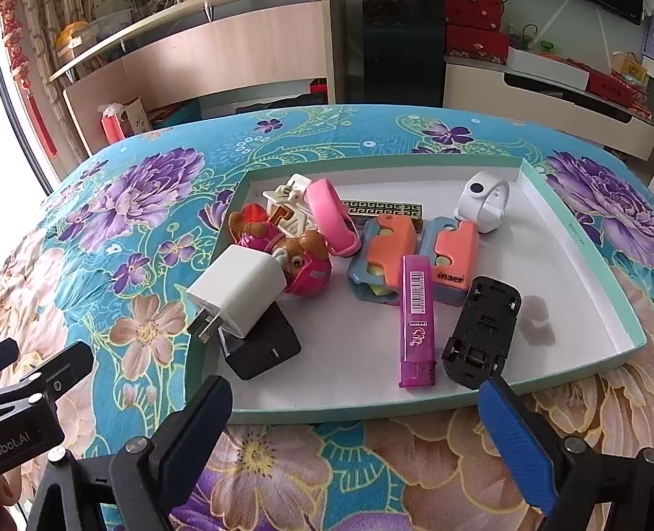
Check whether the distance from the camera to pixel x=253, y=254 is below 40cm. Yes
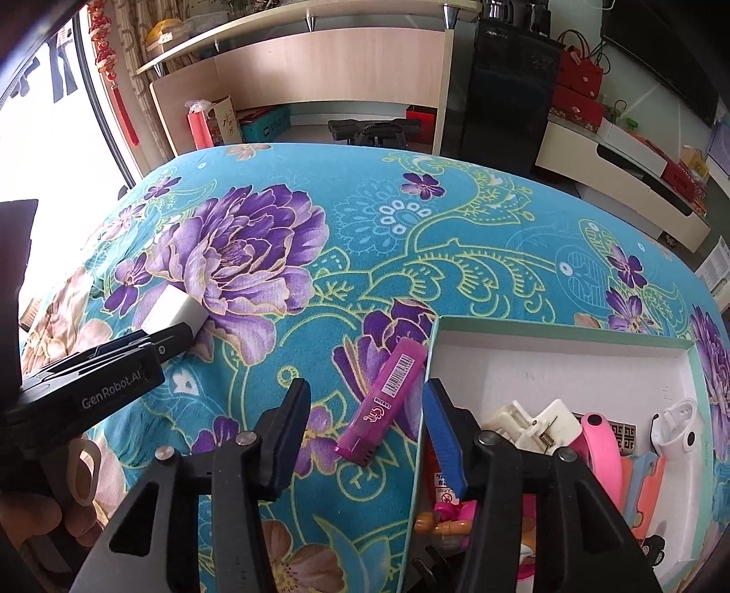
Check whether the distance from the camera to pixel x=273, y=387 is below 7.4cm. No
